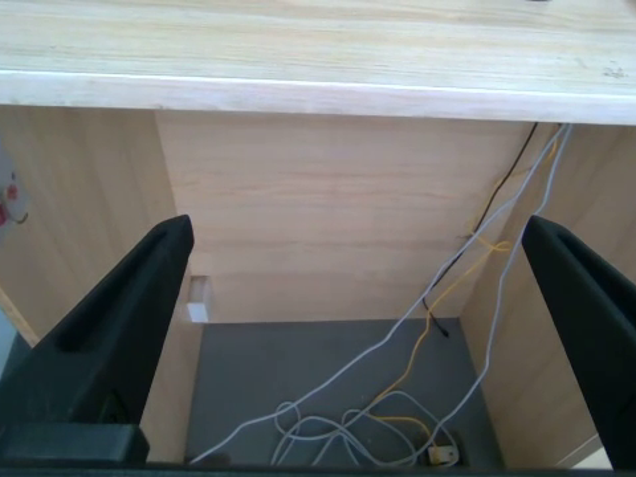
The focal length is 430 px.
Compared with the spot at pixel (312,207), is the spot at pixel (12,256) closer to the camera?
yes
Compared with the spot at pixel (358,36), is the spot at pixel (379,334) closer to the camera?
no
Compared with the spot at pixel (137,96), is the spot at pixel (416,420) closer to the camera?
no
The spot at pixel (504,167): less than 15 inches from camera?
no
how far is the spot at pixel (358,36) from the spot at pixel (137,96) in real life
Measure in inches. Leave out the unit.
5.0
